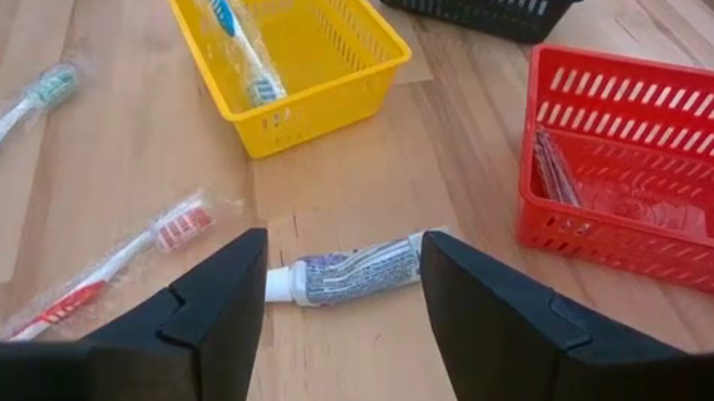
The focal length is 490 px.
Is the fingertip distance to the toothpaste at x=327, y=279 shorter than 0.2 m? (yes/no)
yes
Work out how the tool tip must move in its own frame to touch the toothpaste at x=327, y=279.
0.001 m left; 0.081 m down; 0.108 m forward
